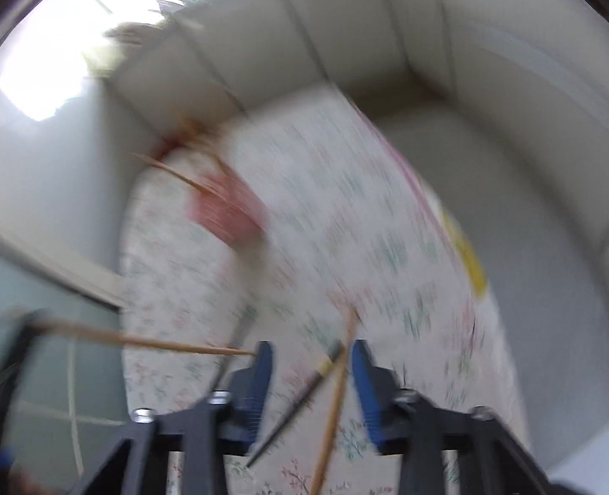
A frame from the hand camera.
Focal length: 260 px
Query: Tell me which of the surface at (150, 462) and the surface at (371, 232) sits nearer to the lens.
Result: The surface at (150, 462)
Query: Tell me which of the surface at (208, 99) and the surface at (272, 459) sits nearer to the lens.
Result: The surface at (272, 459)
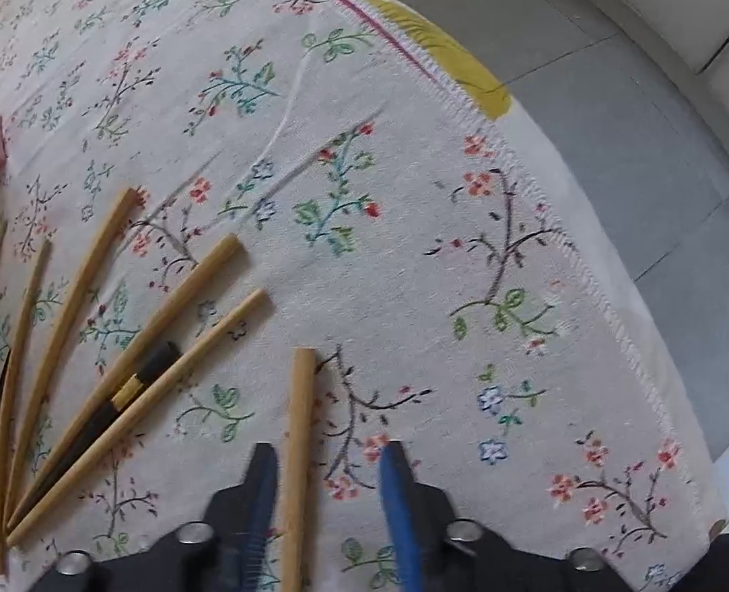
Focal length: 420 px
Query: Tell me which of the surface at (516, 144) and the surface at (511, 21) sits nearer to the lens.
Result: The surface at (516, 144)
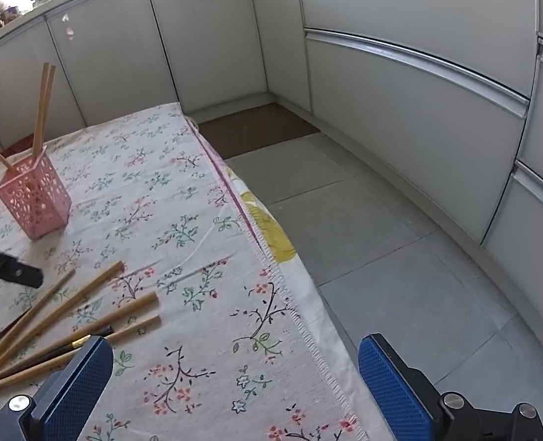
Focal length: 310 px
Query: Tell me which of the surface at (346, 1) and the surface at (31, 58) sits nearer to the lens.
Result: The surface at (346, 1)
